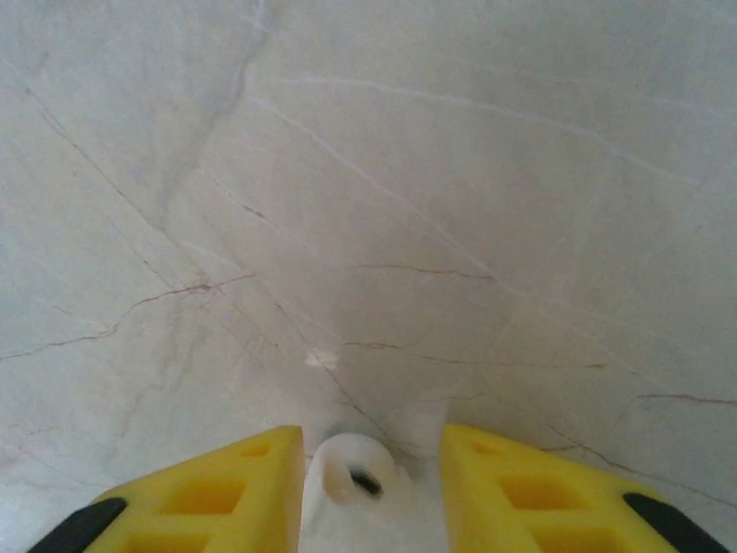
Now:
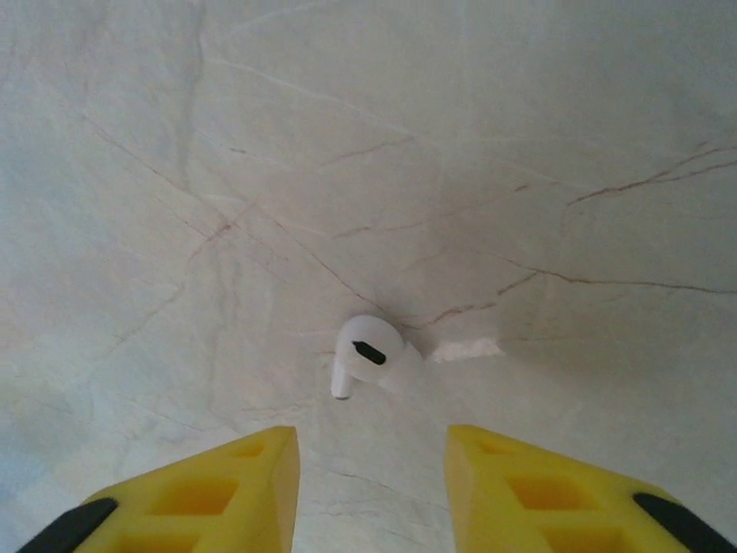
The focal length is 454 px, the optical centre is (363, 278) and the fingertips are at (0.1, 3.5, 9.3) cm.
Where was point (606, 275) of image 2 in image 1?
[650, 470]
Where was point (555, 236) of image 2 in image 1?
[611, 420]
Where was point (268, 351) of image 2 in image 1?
[213, 430]
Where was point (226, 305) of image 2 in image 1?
[171, 367]
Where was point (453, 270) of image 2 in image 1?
[482, 416]
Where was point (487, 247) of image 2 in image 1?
[532, 407]
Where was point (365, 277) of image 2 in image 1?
[373, 393]
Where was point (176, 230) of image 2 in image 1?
[127, 266]
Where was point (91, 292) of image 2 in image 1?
out of view
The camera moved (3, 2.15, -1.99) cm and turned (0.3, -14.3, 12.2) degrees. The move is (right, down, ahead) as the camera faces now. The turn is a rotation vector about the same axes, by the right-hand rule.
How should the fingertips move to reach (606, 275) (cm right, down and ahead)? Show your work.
Same point in image 1: (650, 470)
Lens distortion: small
With the camera's turn undone = (650, 470) rotated by (-0.3, 14.3, -12.2) degrees = (891, 425)
Parallax in x = 891 - 606 = 285 px
Pixels from centre = 891 - 363 = 528 px
Depth = (focal length * move right - pixels from centre * move ahead) / parallax = (454 * 3 - 528 * (-1.99)) / 285 = (1362 - (-1050.72)) / 285 = 2412.72 / 285 = 8.5 cm
Right of the camera = (x - centre x) * depth / focal length = (606 - 363) * 8.5 / 454 = 4.5 cm
Down from the camera = (y - centre y) * depth / focal length = (275 - 278) * 8.5 / 454 = -0.1 cm
Offset = (right, down, depth) - fingertips = (4.5, -0.1, 8.5) - (0.1, 3.5, 9.3) = (4.4, -3.6, -0.8) cm
Between the fingers? no
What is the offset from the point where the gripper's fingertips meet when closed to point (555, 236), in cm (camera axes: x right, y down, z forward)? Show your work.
Same point in image 1: (611, 420)
Lens distortion: small
With the camera's turn undone = (611, 420) rotated by (-0.3, 14.3, -12.2) degrees = (818, 371)
Parallax in x = 818 - 555 = 263 px
Pixels from centre = 818 - 363 = 455 px
Depth = (focal length * move right - pixels from centre * move ahead) / parallax = (454 * 3 - 455 * (-1.99)) / 263 = (1362 - (-905.45)) / 263 = 2267.45 / 263 = 8.6 cm
Right of the camera = (x - centre x) * depth / focal length = (555 - 363) * 8.6 / 454 = 3.6 cm
Down from the camera = (y - centre y) * depth / focal length = (236 - 278) * 8.6 / 454 = -0.8 cm
Offset = (right, down, depth) - fingertips = (3.6, -0.8, 8.6) - (0.1, 3.5, 9.3) = (3.5, -4.3, -0.7) cm
Between the fingers? no
